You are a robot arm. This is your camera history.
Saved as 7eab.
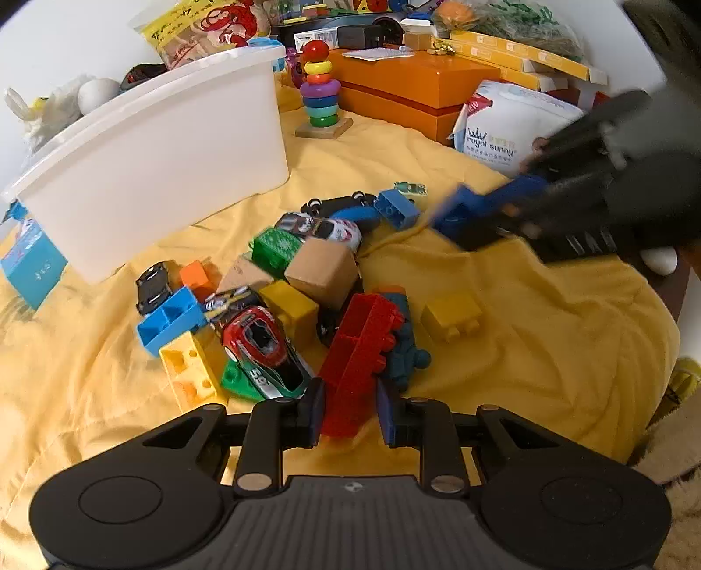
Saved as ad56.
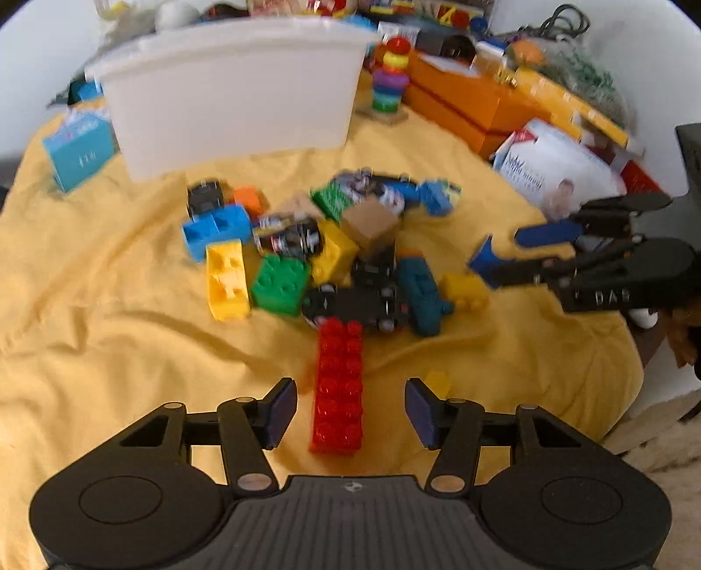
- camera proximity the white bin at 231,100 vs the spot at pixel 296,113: the white bin at 231,100
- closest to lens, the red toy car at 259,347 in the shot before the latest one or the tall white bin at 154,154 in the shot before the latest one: the red toy car
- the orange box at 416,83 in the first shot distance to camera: 30.7 cm
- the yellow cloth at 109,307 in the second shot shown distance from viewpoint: 18.8 cm
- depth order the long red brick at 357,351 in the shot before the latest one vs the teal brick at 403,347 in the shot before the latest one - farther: the teal brick
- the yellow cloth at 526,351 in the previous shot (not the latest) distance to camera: 18.0 cm
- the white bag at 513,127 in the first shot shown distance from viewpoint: 25.0 cm
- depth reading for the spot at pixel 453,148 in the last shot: 35.7 cm
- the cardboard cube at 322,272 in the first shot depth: 17.9 cm
